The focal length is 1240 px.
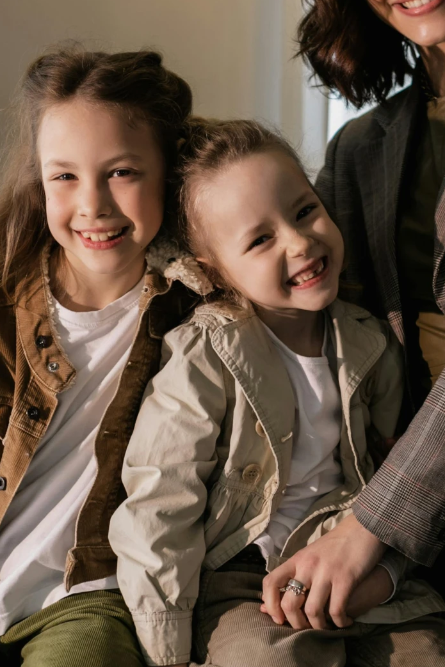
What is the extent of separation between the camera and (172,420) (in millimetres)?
1355

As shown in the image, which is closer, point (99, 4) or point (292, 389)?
point (292, 389)

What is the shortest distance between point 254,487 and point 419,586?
22cm

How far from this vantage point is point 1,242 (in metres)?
1.50

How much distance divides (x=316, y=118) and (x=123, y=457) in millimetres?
1086

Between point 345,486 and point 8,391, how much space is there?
404 mm

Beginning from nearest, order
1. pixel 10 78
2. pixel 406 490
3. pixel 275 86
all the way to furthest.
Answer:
1. pixel 406 490
2. pixel 10 78
3. pixel 275 86

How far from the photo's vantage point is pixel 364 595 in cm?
128

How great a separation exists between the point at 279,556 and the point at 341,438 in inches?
6.3

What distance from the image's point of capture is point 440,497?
4.25 feet

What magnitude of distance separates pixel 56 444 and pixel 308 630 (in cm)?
38

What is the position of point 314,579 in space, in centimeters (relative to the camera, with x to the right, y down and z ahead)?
(9, 25, 126)

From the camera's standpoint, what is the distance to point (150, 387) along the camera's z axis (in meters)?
1.45

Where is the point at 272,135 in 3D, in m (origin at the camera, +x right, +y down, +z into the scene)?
(0.06, -0.23, 1.49)

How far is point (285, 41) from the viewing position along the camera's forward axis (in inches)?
89.3

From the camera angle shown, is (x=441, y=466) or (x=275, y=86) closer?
(x=441, y=466)

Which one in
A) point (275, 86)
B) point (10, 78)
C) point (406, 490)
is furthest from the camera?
point (275, 86)

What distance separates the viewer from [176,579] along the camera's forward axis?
128cm

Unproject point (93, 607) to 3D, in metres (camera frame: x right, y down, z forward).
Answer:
(-0.14, 0.30, 1.36)

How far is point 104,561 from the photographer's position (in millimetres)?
1413

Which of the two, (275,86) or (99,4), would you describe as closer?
(99,4)

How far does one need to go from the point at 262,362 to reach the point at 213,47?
2.87ft

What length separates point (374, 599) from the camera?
4.23 ft
